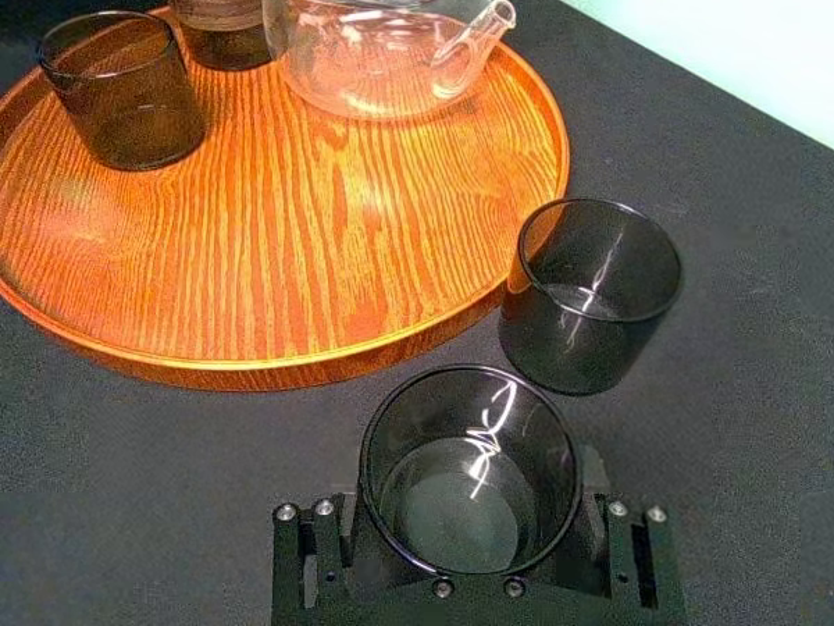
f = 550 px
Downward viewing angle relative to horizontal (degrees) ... 54
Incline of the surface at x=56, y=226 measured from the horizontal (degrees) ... 1
